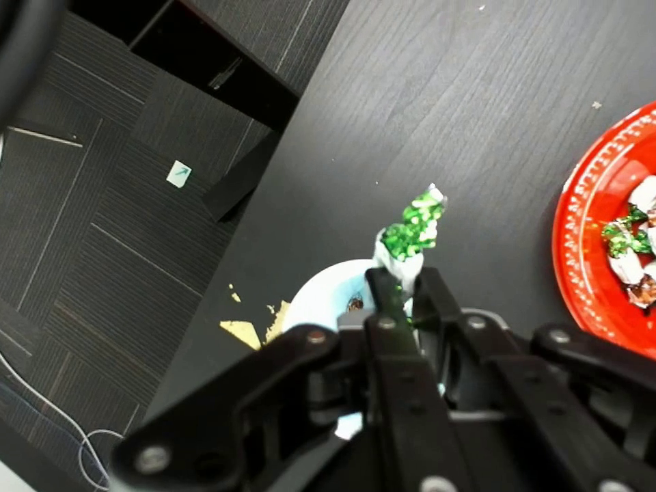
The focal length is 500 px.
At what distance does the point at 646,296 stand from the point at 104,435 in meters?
1.418

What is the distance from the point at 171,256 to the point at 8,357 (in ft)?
2.071

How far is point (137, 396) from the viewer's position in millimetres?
1343

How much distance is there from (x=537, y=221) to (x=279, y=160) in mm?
196

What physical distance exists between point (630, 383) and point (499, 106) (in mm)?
287

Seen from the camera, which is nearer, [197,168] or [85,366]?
[197,168]

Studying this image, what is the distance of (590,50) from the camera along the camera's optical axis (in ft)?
1.123

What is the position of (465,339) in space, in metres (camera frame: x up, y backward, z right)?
(-0.023, -0.122, 0.033)

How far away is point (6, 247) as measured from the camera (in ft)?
4.722

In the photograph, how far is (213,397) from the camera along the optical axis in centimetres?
9.9

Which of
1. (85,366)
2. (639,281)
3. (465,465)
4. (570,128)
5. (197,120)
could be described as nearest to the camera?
(465,465)

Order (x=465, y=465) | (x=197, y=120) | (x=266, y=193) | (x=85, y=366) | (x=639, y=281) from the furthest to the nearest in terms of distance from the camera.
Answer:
(x=85, y=366)
(x=197, y=120)
(x=266, y=193)
(x=639, y=281)
(x=465, y=465)

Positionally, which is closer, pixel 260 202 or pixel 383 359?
pixel 383 359

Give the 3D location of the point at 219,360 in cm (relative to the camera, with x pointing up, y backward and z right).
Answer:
(-9.6, -41.5, -9.1)

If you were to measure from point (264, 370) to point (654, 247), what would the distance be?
296 millimetres

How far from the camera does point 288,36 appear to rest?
3.928 feet

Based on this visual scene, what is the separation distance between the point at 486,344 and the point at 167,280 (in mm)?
1276

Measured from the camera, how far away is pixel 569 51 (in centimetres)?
34.5

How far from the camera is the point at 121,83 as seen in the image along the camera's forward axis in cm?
132.7

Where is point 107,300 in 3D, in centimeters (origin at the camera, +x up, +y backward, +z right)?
(-15.0, -136.1, -60.8)

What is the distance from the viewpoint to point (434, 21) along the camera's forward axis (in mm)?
366

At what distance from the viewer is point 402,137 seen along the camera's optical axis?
1.228ft

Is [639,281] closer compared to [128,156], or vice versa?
[639,281]
